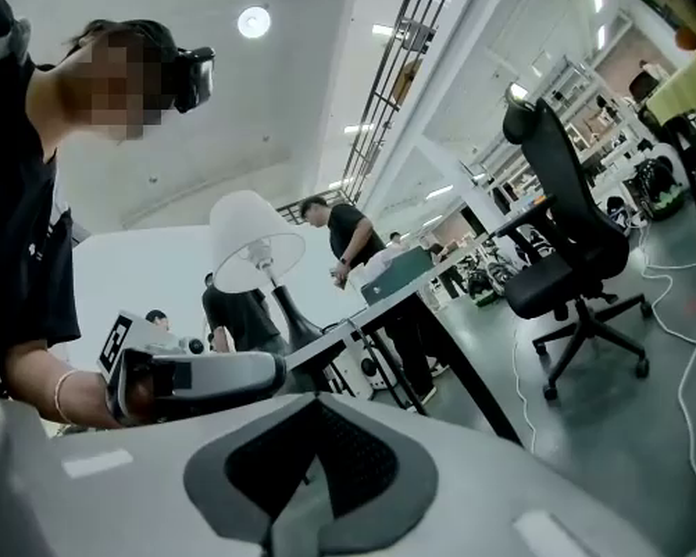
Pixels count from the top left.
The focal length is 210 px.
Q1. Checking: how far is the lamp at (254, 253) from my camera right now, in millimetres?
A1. The depth is 414 mm.

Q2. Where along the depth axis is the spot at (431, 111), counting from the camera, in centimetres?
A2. Estimated at 235.7 cm.

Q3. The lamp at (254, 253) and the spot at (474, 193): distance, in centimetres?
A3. roughly 299.6 cm

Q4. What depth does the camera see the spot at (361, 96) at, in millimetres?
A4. Somewhere near 4851 mm.

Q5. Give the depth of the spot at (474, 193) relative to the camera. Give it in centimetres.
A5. Approximately 250.9 cm.

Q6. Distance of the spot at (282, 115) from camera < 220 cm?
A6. No

